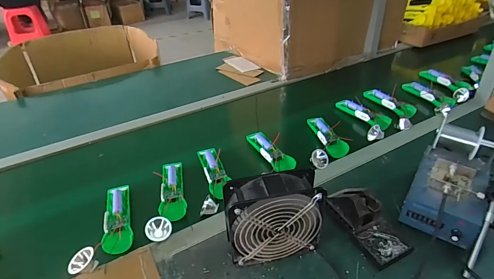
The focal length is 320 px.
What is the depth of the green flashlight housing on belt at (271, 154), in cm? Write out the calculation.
Endpoints: (247, 135), (290, 170)
Actual size ≈ 12.8 cm
Apparent size = √((290 - 247)² + (170 - 135)²) = 55 px
Distance = focal length · actual size / apparent size = 320 · 12.8 / 55 = 74.5 cm
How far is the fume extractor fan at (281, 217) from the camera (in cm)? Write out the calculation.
Endpoints: (223, 194), (327, 194)
Actual size ≈ 16.6 cm
Apparent size = 327 - 223 = 104 px
Distance = focal length · actual size / apparent size = 320 · 16.6 / 104 = 51.1 cm
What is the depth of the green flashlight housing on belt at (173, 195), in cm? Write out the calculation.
Endpoints: (178, 162), (171, 222)
Actual size ≈ 12.4 cm
Apparent size = √((178 - 171)² + (222 - 162)²) = 60 px
Distance = focal length · actual size / apparent size = 320 · 12.4 / 60 = 66.1 cm
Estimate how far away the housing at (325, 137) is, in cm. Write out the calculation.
Endpoints: (308, 118), (344, 156)
Actual size ≈ 12.7 cm
Apparent size = √((344 - 308)² + (156 - 118)²) = 52 px
Distance = focal length · actual size / apparent size = 320 · 12.7 / 52 = 78.2 cm
